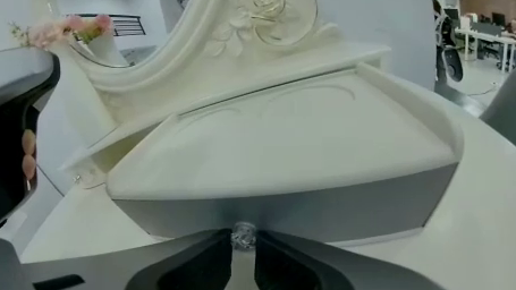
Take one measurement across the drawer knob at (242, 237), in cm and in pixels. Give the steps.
True span: about 1.6 cm
Edges: (242, 252), (244, 222)
Apparent span = sqrt((244 - 242)^2 + (252 - 222)^2) = 30 px
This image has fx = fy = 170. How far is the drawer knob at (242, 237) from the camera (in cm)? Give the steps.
Distance from the camera = focal length * true span / apparent span = 170 * 1.6 / 30 = 9.1 cm
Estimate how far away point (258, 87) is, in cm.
19.2
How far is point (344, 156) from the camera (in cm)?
7.5
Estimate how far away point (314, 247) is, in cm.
6.2
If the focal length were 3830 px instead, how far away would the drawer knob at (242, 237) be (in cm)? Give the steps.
Distance from the camera = focal length * true span / apparent span = 3830 * 1.6 / 30 = 204.3 cm
